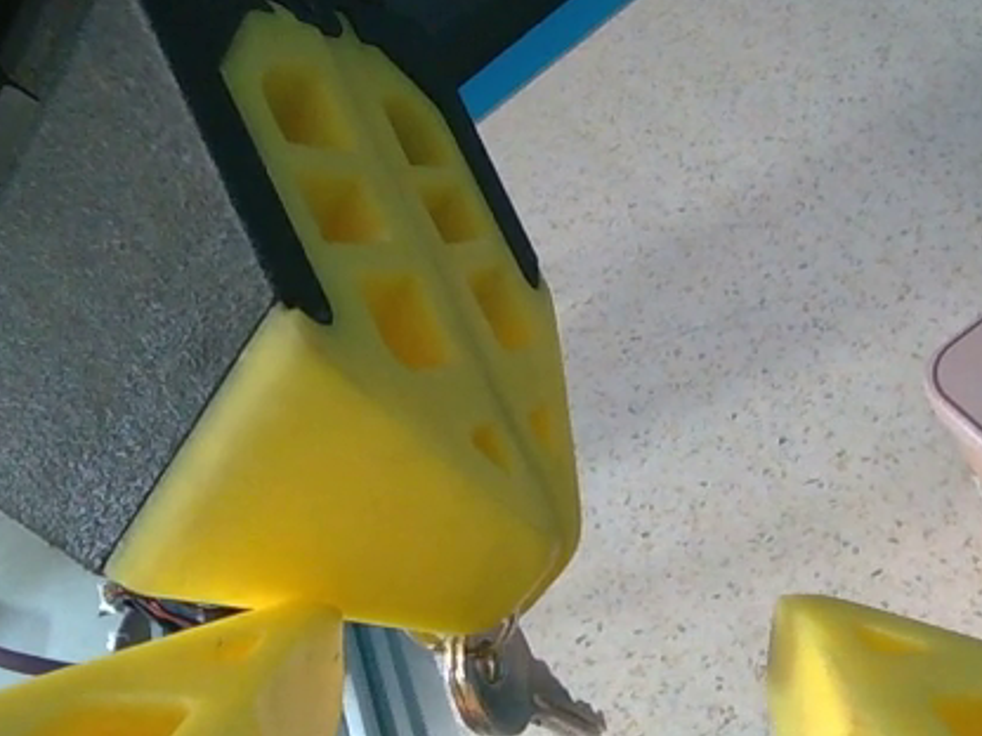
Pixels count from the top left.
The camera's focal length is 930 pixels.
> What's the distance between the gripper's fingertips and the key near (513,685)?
0.012 m.
